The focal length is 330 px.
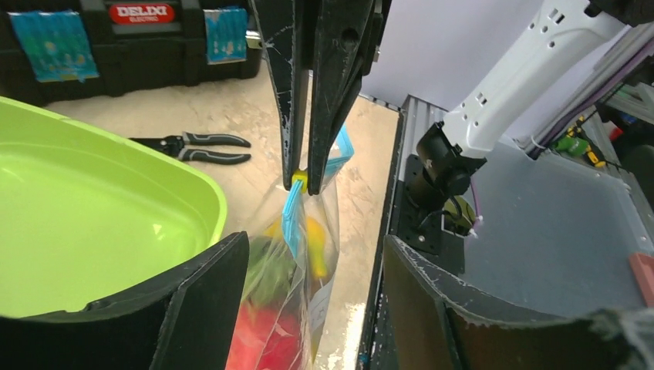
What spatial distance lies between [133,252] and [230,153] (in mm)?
200

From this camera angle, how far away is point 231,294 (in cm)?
12.2

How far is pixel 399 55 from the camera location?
695mm

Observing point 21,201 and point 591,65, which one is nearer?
point 21,201

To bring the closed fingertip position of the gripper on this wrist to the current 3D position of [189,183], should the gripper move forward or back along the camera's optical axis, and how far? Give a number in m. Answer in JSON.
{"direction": "forward", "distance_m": 0.254}

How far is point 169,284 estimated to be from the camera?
86 mm

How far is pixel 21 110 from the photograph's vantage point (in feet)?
1.253

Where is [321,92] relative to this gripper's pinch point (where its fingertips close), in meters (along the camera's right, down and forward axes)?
(0.003, -0.068, 0.006)

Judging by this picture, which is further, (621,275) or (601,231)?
(601,231)

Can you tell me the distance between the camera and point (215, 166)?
0.504m

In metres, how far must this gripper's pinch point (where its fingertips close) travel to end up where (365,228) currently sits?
0.370

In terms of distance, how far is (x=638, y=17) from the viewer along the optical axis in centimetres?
29.4

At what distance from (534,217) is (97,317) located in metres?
0.704

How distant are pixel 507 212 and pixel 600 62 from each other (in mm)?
315

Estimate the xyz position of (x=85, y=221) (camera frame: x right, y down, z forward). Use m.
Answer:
(-0.299, 0.043, 0.401)

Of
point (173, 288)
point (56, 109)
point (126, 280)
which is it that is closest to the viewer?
point (173, 288)

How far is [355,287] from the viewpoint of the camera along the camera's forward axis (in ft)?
1.469

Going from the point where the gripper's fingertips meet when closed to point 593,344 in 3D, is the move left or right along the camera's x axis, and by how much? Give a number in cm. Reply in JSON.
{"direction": "right", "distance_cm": 3.6}

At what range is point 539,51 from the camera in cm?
34.3

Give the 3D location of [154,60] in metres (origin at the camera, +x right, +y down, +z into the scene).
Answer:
(-0.272, -0.194, 0.508)

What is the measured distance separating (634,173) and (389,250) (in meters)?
1.035

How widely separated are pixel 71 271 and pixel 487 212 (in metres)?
0.614

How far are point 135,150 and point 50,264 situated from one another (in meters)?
0.152

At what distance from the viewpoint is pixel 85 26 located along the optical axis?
416 millimetres

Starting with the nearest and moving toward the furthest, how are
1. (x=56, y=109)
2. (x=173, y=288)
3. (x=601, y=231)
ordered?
(x=173, y=288), (x=56, y=109), (x=601, y=231)

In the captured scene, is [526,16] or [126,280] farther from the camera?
[526,16]

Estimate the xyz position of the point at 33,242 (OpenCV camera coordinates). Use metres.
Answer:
(-0.336, 0.063, 0.371)
